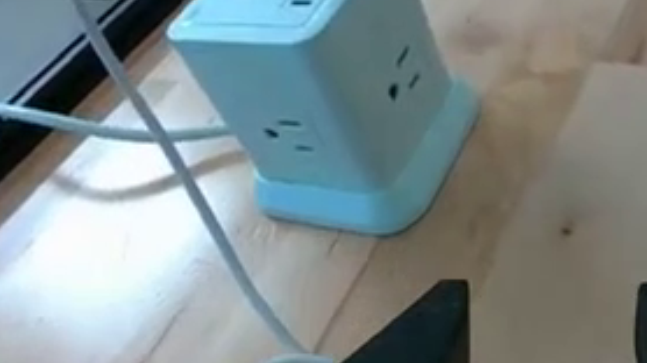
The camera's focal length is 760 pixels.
the surface at (564, 152) → the pale blue cube power strip seen at (329, 73) length = 9.7 centimetres.
the surface at (594, 68) → the surface at (368, 94) length = 10.7 centimetres.
camera range to the surface at (606, 82) = 29.6 centimetres.
the surface at (66, 359) depth estimate = 31.3 centimetres.
the surface at (594, 68)/the surface at (480, 308) farther from lens = The surface at (594, 68).
real distance the surface at (606, 82) to the surface at (320, 233) = 13.2 centimetres.
range to the pale blue cube power strip seen at (329, 73) = 24.9 centimetres.
